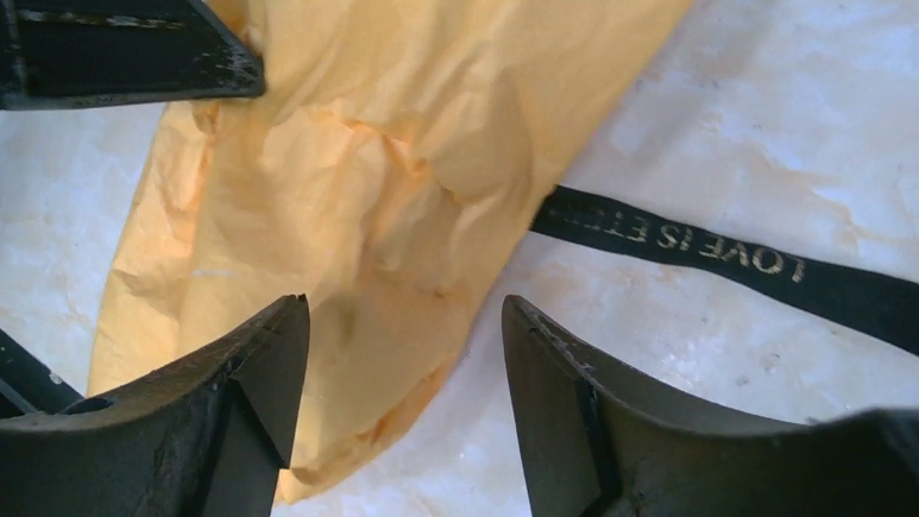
### Looking at the image, is the black ribbon at <864, 300> situated on the gripper's left or right?
Looks like right.

### Tell the distance of the fingers tips to the paper at <346, 190>.
The fingertips are 4 cm from the paper at <346, 190>.

### Project the fingertip-to-black ribbon at <864, 300> vector onto the approach axis: how long is it?
Looks like 2 cm.

